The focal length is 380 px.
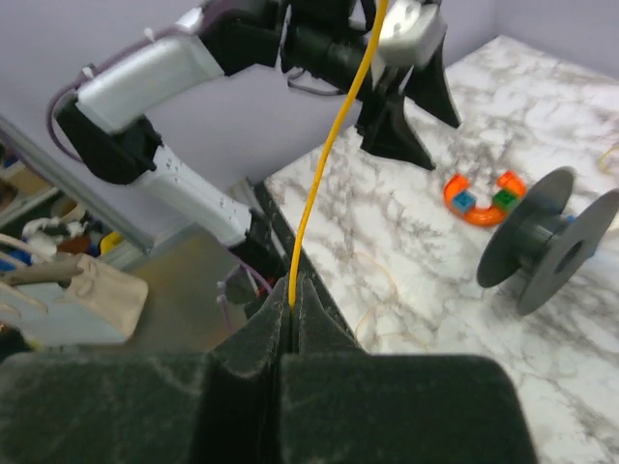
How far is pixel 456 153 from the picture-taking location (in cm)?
78.6

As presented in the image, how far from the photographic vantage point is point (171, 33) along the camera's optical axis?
15.10 inches

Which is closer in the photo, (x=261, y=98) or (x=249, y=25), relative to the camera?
(x=249, y=25)

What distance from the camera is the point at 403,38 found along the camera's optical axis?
0.290 meters

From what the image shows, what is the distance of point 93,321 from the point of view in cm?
73.5

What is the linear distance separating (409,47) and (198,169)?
2.277ft

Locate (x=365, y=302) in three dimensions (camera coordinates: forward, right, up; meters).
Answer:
(0.668, 0.093, -0.120)

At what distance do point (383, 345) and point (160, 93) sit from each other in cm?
48.2

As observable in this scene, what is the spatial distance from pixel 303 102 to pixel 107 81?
0.540 m

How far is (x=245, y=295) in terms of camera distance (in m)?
0.762

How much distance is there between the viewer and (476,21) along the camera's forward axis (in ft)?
3.095

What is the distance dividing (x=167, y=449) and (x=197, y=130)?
872 millimetres

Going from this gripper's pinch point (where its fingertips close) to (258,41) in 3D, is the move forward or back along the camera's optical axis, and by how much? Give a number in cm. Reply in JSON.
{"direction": "forward", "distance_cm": 20.8}

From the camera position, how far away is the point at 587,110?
28.88 inches

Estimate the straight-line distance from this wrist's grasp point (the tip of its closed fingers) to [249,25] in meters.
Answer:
0.297

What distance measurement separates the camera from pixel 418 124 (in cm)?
87.1

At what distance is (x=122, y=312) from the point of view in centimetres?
77.6

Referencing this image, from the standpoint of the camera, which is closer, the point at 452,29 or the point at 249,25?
the point at 249,25

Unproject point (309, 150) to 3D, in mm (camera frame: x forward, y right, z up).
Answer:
(987, -6, 217)

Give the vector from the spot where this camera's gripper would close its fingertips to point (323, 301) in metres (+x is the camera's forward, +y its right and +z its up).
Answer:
(0.548, 0.027, -0.103)

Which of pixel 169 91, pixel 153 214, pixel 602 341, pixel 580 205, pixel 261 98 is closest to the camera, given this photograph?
pixel 169 91

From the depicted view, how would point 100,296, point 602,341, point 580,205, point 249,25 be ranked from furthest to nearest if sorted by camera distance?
point 100,296, point 580,205, point 602,341, point 249,25

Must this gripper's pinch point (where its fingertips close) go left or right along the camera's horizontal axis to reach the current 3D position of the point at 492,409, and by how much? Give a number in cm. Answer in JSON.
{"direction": "right", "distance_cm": 2.1}

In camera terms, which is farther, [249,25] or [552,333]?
[552,333]

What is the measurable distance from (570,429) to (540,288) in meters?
0.179

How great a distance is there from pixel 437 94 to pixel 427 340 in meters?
0.371

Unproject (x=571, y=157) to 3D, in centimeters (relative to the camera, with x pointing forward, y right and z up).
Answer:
(69.0, 47.6, 14.1)
